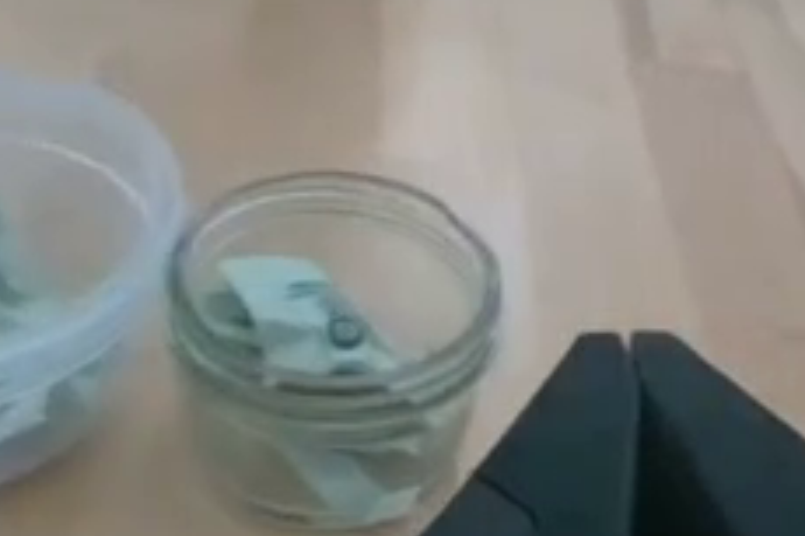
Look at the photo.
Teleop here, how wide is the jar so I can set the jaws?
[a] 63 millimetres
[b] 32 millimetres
a
